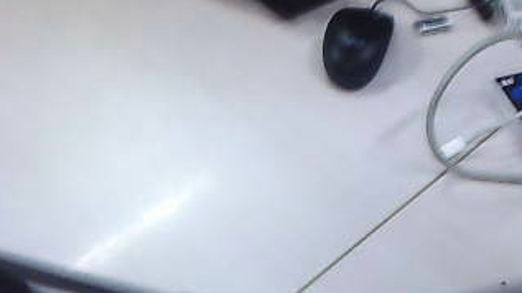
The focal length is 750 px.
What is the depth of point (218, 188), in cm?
59.9
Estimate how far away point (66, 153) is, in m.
0.611
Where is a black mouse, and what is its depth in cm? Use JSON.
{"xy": [359, 33], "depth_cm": 68.9}
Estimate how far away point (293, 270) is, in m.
0.553
